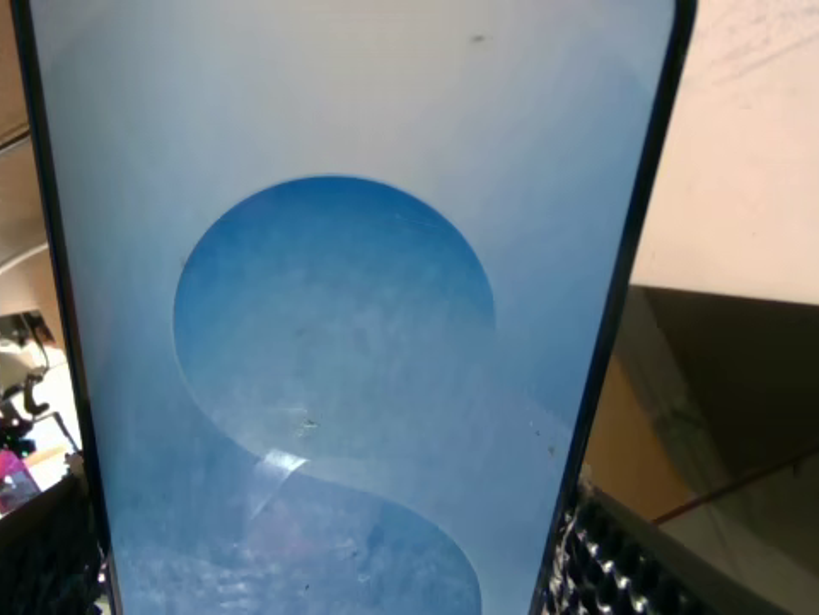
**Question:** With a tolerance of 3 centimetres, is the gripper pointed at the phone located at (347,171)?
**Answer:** no

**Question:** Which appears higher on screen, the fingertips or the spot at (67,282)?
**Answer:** the spot at (67,282)

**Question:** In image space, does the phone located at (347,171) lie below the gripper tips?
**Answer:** no

